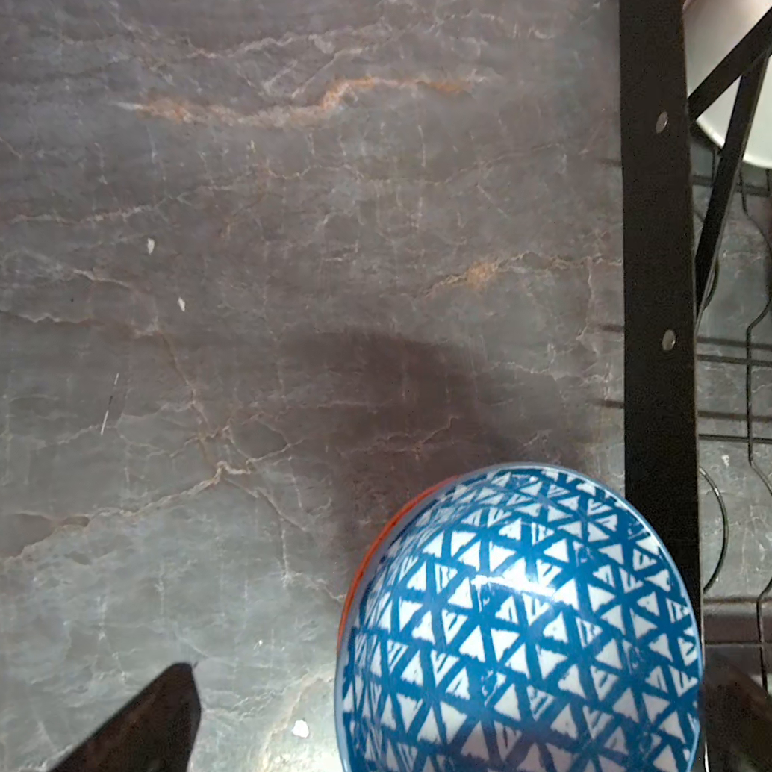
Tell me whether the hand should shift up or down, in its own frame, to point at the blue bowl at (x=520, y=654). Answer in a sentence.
In the gripper's own frame, pointing straight at the blue bowl at (x=520, y=654) requires the gripper to move down.
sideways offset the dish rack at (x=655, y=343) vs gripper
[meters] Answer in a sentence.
For the fingers to line up with the dish rack at (x=655, y=343), the hand should shift 0.092 m to the right.
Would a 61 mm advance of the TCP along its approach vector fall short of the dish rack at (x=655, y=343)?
yes
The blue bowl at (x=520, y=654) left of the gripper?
no
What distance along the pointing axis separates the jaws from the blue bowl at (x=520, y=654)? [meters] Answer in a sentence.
The remaining forward travel before the fingers are even with the blue bowl at (x=520, y=654) is 0.072 m.
